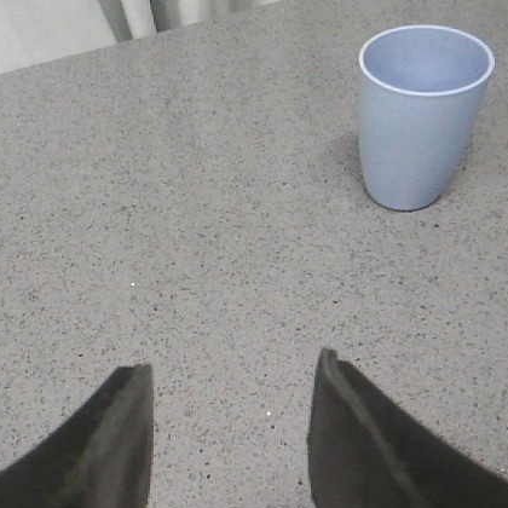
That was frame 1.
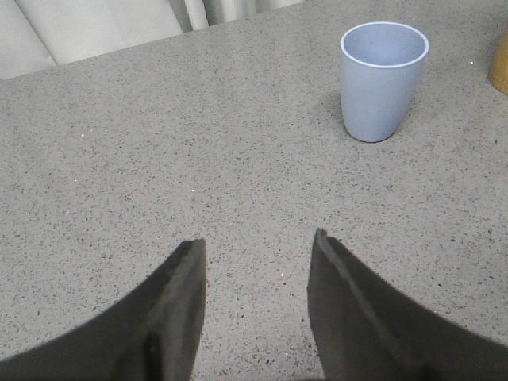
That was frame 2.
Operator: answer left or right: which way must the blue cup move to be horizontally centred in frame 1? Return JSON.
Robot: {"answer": "left"}
